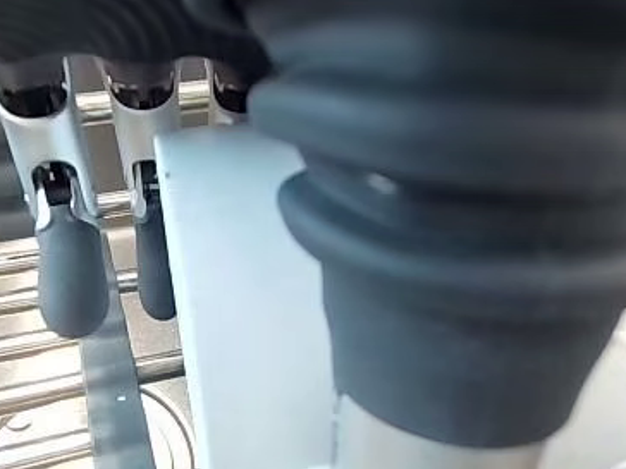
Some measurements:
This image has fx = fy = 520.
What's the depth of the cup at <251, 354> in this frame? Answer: 8.3 cm
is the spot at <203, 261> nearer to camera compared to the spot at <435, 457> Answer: no
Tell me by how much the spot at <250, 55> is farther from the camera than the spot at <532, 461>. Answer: 2.7 cm
